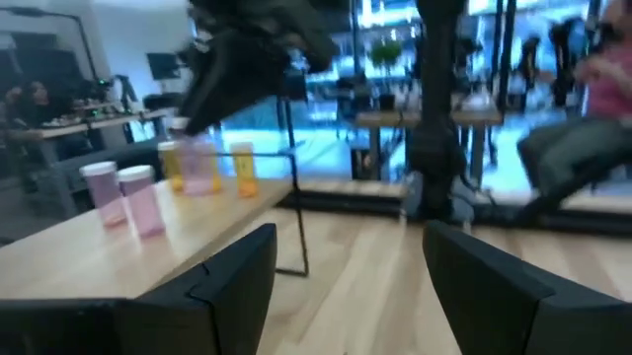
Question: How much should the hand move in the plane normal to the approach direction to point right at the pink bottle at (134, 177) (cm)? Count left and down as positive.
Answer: [16.8, 3.4]

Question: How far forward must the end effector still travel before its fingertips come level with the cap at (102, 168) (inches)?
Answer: 7.5

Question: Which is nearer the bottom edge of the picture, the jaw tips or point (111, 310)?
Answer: Point (111, 310).

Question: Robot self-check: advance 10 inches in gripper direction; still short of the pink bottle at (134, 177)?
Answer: No.

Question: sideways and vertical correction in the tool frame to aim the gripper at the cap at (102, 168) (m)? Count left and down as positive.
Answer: [0.217, 0.036]

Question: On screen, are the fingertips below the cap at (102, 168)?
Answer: Yes.

